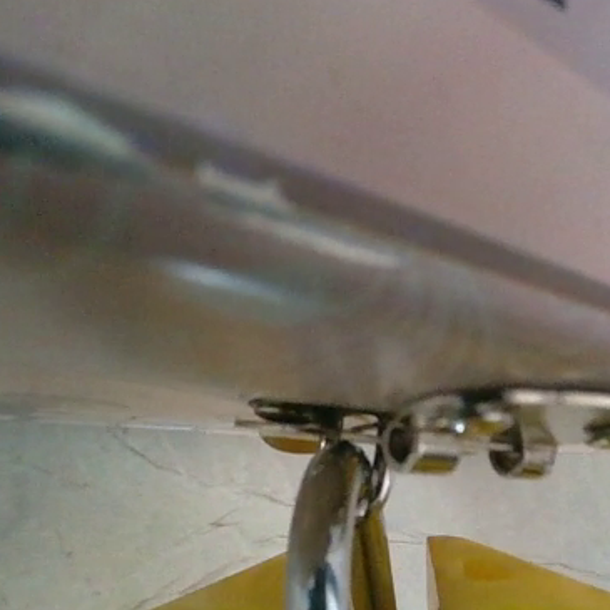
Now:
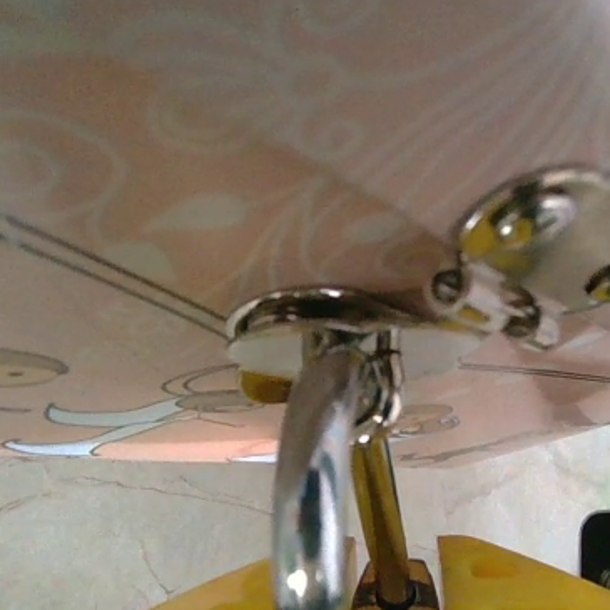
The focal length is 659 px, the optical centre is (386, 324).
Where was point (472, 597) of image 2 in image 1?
on the gripper
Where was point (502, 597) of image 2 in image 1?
on the gripper
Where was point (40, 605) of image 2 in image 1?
out of view
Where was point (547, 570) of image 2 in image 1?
on the gripper
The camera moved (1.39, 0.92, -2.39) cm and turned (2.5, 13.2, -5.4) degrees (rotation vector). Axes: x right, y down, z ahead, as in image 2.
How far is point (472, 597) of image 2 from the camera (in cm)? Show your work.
In image 1: it moves with the camera, so can't triangulate
Depth ≈ 7.1 cm
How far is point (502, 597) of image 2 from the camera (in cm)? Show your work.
In image 1: it moves with the camera, so can't triangulate
Depth ≈ 7.2 cm
